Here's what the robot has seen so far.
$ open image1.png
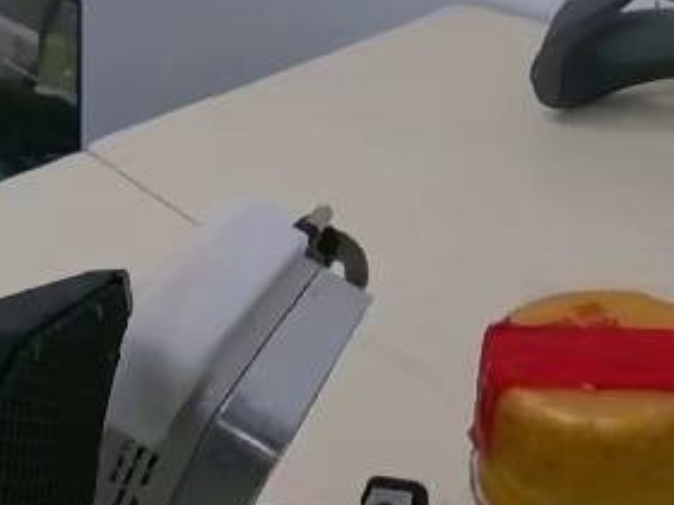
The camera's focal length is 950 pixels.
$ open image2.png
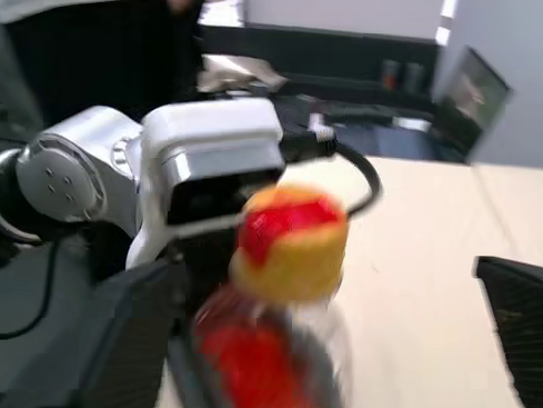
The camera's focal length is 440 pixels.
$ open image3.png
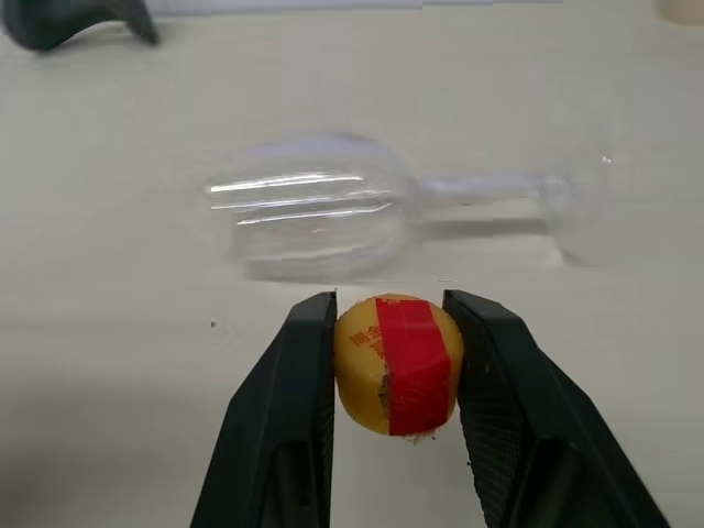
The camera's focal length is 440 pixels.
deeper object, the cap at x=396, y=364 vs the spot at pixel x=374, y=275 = spot at pixel x=374, y=275
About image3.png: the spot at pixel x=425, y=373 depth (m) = 0.073
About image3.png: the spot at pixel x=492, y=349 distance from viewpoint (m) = 0.071
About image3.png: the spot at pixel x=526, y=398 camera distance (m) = 0.063
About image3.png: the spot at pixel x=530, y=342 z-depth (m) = 0.072
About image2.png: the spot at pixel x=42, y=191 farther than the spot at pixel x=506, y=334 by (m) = 0.176
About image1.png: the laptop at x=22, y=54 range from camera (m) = 0.902
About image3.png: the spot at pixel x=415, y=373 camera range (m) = 0.073
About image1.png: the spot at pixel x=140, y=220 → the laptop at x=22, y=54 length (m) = 0.396
